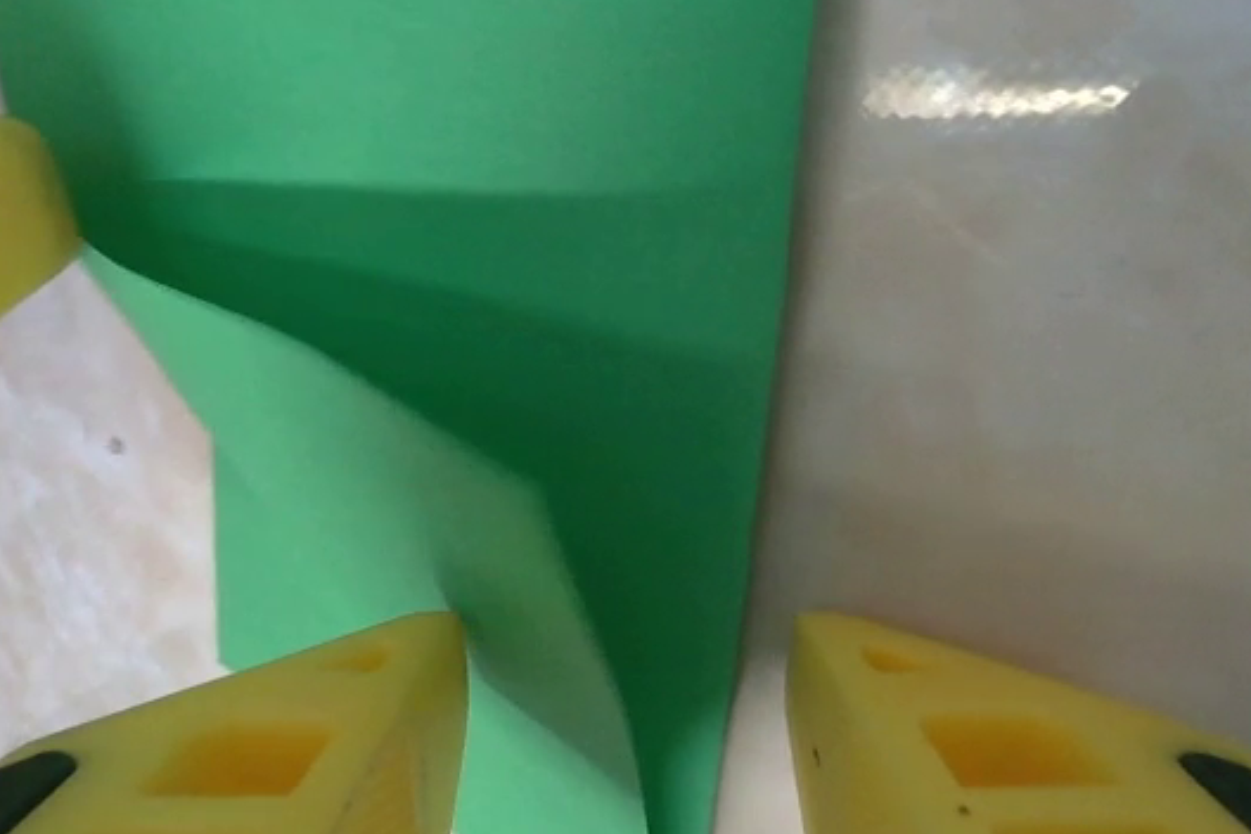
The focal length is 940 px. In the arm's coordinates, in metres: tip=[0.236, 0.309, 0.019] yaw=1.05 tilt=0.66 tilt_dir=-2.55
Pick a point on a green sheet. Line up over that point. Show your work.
Green sheet: pixel (399, 31)
Where the gripper would land: (676, 618)
Error right in the picture ≈ -0.030 m
Error up in the picture ≈ 0.062 m
Picture right, in the arm's axes = (cos(yaw), sin(yaw)) = (cos(1.05), sin(1.05)) = (0.498, 0.867)
Picture up, in the arm's axes = (-sin(yaw), cos(yaw)) = (-0.867, 0.498)
Move = error right × picture right + error up × picture up = -0.030 × (0.498, 0.867) + 0.062 × (-0.867, 0.498) = (-0.069, 0.005) m
Target = tip + move = (0.236, 0.309) + (-0.069, 0.005) = (0.167, 0.314) m
Length of the move = √((-0.069)² + 0.005²) = 0.069 m
Lined up before the move (within 0.02 m)? 0.069 ≥ 0.02, so no
